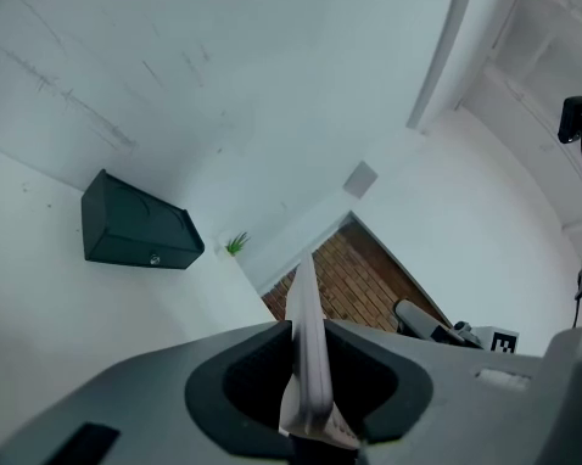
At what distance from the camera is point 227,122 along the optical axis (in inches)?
15.11

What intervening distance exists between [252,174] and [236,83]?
298mm

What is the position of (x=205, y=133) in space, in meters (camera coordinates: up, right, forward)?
(0.224, -0.199, 0.372)

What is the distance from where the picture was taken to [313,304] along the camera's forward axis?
10.4 centimetres

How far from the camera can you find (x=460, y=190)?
1.102 m

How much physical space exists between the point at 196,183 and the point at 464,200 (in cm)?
174.1

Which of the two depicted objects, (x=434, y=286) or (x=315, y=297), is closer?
(x=315, y=297)

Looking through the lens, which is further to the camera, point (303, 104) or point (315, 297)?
point (303, 104)

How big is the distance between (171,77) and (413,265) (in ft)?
4.844

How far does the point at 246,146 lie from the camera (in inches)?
18.90

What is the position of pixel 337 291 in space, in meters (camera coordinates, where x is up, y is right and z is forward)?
(-0.442, 0.343, 1.303)

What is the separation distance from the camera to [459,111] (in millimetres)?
1202

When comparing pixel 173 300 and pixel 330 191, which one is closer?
pixel 173 300

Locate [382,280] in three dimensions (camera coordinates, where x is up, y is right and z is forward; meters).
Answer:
(-0.366, 0.680, 1.251)

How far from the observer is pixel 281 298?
138.5cm

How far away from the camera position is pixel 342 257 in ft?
4.427

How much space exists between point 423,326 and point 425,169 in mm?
1476

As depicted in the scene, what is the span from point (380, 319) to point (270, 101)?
144.6cm

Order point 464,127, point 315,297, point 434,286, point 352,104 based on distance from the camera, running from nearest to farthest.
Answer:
point 315,297
point 352,104
point 434,286
point 464,127

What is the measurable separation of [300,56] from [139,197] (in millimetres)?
485

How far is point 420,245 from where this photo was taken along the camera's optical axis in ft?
3.686

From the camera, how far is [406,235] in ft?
3.795

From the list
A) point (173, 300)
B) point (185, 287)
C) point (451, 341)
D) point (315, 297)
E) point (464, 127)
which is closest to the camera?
point (315, 297)
